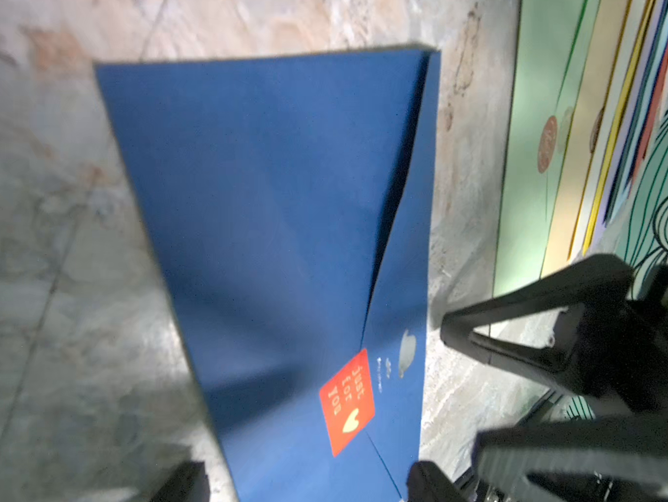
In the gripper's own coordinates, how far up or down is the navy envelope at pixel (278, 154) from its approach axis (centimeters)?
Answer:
Up: 7.8 centimeters.
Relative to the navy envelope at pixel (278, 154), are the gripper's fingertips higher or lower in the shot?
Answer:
Lower.
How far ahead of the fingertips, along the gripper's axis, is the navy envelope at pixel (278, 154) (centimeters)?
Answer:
3.0 centimeters.
